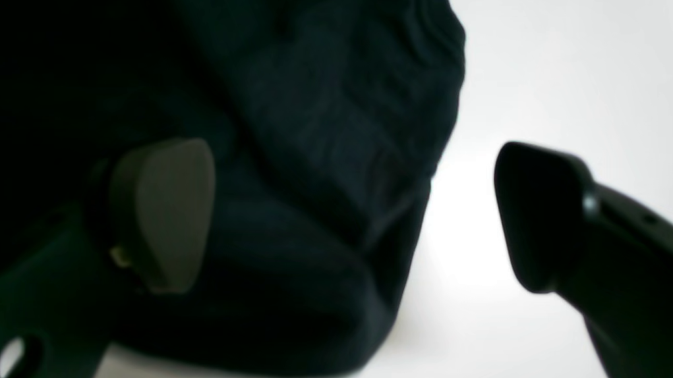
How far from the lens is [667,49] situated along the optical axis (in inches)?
7.73

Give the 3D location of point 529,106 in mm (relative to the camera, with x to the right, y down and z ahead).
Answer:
(110, -47, 200)

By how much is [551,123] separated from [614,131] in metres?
0.038

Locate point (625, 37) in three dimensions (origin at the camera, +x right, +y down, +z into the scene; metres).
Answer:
(0.164, -0.086, 0.195)

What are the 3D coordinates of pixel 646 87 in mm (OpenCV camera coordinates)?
(179, -58, 199)

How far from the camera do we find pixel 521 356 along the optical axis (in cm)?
21.7

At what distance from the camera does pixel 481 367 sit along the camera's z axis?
217mm

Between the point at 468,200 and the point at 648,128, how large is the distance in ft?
0.372

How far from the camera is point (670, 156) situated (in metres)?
0.204

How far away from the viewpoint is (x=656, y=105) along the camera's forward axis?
0.656 ft

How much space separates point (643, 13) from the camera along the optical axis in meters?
0.194

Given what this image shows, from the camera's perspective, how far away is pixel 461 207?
208mm

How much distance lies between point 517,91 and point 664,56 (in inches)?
3.44

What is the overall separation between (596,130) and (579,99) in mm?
20

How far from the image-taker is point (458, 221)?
0.208 m

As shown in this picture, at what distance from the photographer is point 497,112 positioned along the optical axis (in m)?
0.201

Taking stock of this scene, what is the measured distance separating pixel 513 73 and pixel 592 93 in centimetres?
4.8
